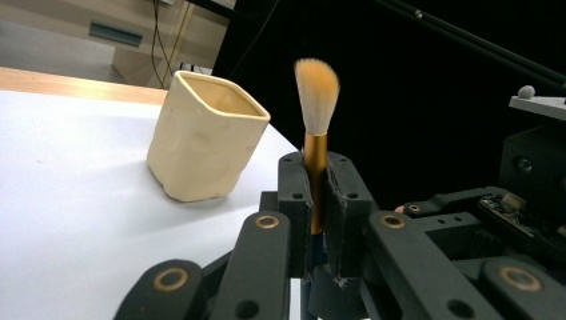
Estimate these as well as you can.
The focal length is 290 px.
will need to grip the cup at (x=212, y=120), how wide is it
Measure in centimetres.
9.6 centimetres
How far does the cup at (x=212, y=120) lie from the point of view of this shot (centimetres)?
24.1 centimetres
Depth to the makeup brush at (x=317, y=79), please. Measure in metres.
0.095 metres
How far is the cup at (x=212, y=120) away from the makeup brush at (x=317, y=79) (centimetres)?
16.1 centimetres
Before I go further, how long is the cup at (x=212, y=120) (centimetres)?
13.7 centimetres
